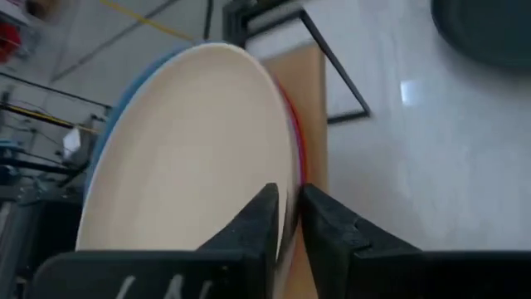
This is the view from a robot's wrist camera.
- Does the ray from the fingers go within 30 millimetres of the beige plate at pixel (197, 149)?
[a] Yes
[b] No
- b
